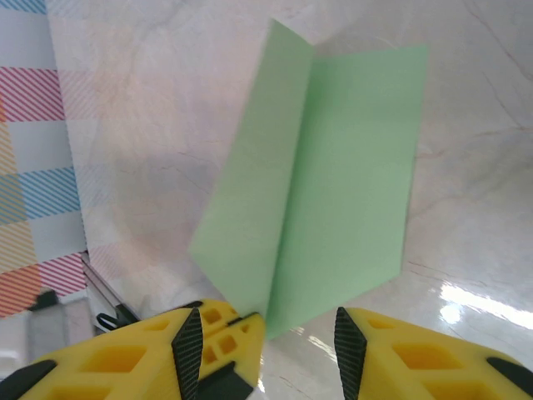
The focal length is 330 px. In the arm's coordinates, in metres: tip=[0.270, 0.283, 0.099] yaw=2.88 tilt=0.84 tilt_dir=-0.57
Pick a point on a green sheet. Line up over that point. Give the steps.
Green sheet: pixel (341, 214)
Going straight down, the gripper lands at: (404, 245)
Gap right in the picture: about -0.034 m
Gap up in the picture: about 0.008 m
Picture right, in the arm's axes = (cos(yaw), sin(yaw)) = (cos(2.88), sin(2.88)) = (-0.966, 0.259)
Picture up, in the arm's axes = (-sin(yaw), cos(yaw)) = (-0.259, -0.966)
Move = gap right * picture right + gap up * picture up = -0.034 * (-0.966, 0.259) + 0.008 * (-0.259, -0.966) = (0.031, -0.017) m
Goal = tip + move = (0.270, 0.283) + (0.031, -0.017) = (0.301, 0.266) m
Length of the move = sqrt(0.031^2 + (-0.017)^2) = 0.035 m
Lined up to begin with (within 0.02 m)? 0.035 >= 0.02, so no
